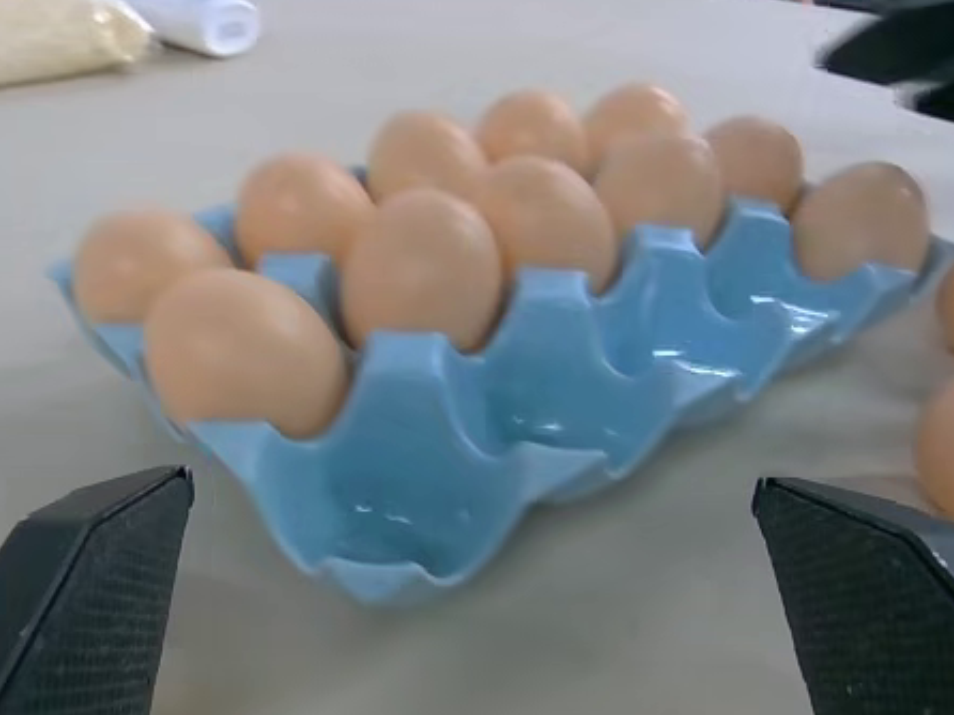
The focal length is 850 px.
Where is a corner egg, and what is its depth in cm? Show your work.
Position in the image: (238, 347)
Edges: (143, 338), (347, 364)
Apparent span = sqrt((347 - 143)**2 + (364 - 338)**2) = 206 px
Real span ~ 4.3 cm
Depth = focal length * real span / apparent span = 850 * 4.3 / 206 = 17.7 cm
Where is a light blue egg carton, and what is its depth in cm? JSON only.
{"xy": [390, 506], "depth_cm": 17.7}
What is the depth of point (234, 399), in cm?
16.9
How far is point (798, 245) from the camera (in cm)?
24.9
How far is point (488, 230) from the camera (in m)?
0.20
